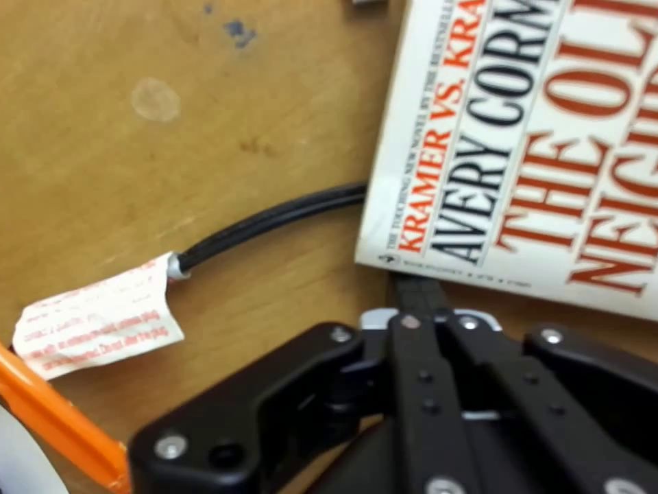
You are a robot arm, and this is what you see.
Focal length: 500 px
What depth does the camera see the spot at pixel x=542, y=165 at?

About 0.140 m.

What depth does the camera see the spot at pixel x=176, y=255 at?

About 0.178 m.

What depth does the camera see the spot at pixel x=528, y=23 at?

About 0.127 m.

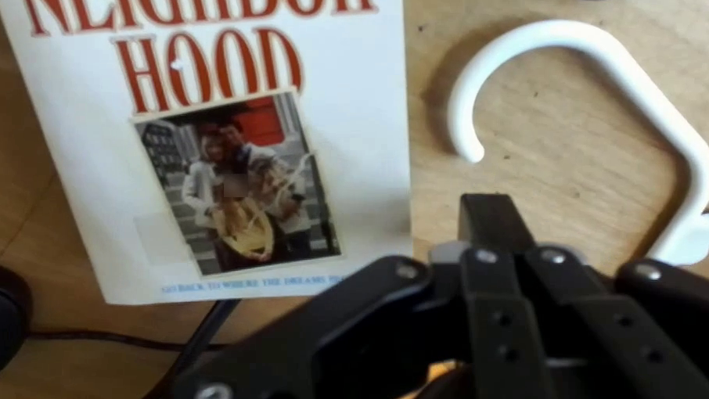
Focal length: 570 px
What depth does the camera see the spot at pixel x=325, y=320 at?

About 0.105 m.

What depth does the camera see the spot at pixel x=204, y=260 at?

About 0.191 m.

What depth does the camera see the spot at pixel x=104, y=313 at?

About 0.243 m.

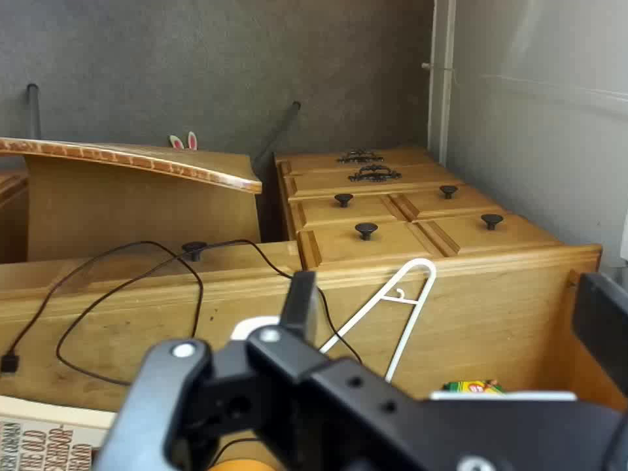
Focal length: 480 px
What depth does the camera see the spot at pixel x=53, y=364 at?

About 0.540 m.

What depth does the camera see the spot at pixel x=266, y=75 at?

About 1.157 m.

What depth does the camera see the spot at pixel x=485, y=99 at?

About 0.904 m.

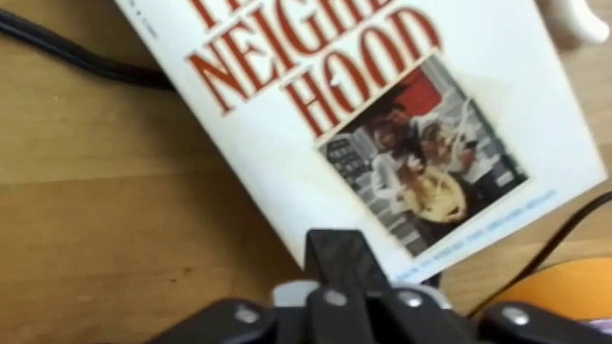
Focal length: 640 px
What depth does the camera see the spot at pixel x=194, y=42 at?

About 0.196 m.

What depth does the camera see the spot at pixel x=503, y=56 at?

About 0.214 m.

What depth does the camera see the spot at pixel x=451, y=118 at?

About 0.220 m.

